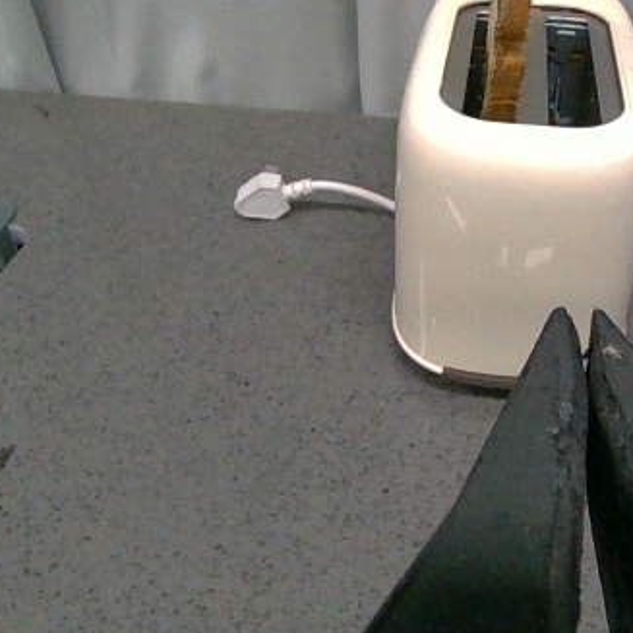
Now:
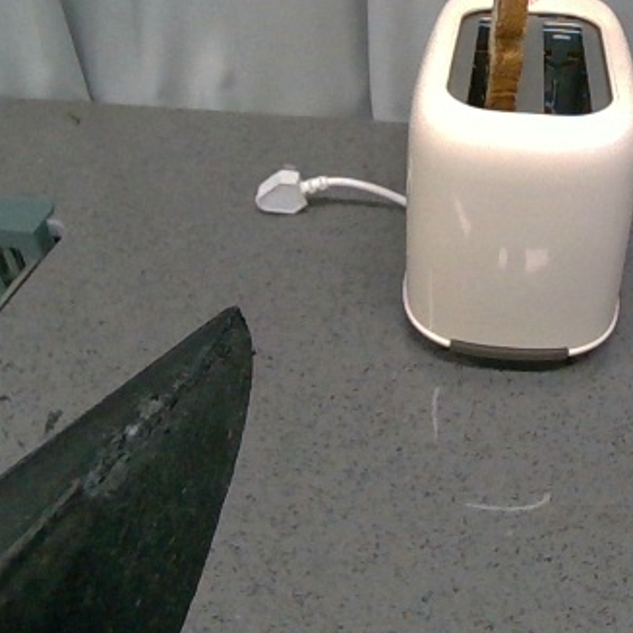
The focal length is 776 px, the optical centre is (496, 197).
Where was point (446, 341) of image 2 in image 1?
[438, 368]
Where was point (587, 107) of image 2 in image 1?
[595, 114]
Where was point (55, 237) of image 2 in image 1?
[17, 244]
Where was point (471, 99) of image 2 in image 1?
[467, 104]
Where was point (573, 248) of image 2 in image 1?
[579, 272]
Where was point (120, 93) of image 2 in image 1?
[93, 84]
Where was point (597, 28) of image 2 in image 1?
[605, 23]
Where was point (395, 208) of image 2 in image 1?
[385, 213]
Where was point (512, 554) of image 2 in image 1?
hidden
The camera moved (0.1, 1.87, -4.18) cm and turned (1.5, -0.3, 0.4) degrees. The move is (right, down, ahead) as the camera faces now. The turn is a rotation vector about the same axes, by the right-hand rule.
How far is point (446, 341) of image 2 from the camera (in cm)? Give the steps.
Same point in image 1: (438, 368)
Lens distortion: small
Without the rotation = (438, 368) rotated by (-1.5, 0.3, -0.4) degrees = (443, 390)
Shift in y = 390 - 341 = 49 px
Pixels from centre = 390 - 197 = 193 px
Depth = (focal length × move down - pixels from centre × move ahead) / shift = (776 × 1.87 - 193 × (-4.18)) / 49 = (1451.12 - (-806.74)) / 49 = 2257.86 / 49 = 46.1 cm
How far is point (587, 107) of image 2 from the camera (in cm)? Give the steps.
Same point in image 1: (595, 114)
Lens distortion: small
Without the rotation = (595, 114) rotated by (-1.5, 0.3, -0.4) degrees = (598, 134)
Shift in y = 134 - 107 = 27 px
Pixels from centre = 134 - 197 = -63 px
Depth = (focal length × move down - pixels from centre × move ahead) / shift = (776 × 1.87 - (-63) × (-4.18)) / 27 = (1451.12 - 263.34) / 27 = 1187.78 / 27 = 44.0 cm
